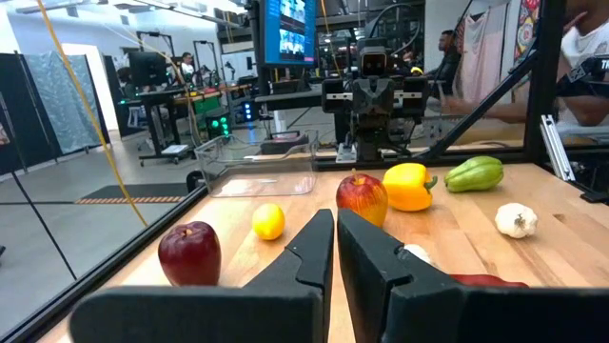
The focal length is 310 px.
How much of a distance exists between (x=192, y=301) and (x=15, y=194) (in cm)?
497.8

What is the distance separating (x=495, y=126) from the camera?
809mm

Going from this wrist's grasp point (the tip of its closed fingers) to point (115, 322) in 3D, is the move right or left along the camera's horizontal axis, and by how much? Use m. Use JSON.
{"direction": "left", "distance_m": 0.032}

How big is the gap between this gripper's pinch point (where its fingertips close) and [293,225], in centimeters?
41.4

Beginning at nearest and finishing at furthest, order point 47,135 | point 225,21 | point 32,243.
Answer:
point 32,243 → point 47,135 → point 225,21

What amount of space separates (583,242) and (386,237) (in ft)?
1.531

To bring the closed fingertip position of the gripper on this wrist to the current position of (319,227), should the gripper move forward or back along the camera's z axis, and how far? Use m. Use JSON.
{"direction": "back", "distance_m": 0.021}

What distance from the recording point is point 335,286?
1.195ft

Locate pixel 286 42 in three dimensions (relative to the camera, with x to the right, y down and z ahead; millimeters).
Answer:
(-94, -632, 1470)

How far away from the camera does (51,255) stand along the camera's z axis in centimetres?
223.3

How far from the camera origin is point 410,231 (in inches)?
18.24

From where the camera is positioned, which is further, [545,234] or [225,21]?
[225,21]

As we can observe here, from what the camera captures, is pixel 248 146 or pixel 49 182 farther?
pixel 49 182

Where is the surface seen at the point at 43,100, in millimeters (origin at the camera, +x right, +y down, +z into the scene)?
(-4031, -1137, 4669)

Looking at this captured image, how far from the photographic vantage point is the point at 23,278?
1.985m

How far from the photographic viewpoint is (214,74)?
5.460 meters

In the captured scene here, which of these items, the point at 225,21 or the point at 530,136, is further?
the point at 225,21

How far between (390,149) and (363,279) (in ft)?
2.330

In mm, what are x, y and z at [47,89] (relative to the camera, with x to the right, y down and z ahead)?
(-3992, -1318, 4692)

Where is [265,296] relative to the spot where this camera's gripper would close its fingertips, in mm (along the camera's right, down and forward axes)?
(-15, -5, -74)

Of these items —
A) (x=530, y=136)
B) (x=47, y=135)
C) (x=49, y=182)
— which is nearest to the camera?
(x=530, y=136)

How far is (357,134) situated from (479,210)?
0.326 meters

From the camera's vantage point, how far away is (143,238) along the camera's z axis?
495mm

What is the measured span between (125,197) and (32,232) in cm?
79.1

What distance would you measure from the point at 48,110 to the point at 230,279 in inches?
233.65

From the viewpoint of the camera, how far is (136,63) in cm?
384.0

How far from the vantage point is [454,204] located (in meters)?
0.531
